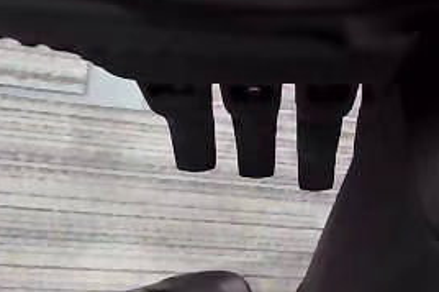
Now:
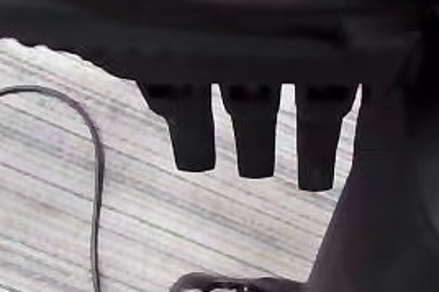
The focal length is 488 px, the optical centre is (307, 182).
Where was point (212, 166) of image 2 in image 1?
on the gripper
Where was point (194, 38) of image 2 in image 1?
on the gripper
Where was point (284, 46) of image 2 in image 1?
on the gripper
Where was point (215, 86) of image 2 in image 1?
on the gripper
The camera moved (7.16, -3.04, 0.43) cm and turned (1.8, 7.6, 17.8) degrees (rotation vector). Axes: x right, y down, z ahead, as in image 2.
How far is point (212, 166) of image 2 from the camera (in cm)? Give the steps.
In image 1: it moves with the camera, so can't triangulate
Estimated depth ≈ 6.9 cm
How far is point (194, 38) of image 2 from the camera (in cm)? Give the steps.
In image 1: it moves with the camera, so can't triangulate
Estimated depth ≈ 6.0 cm
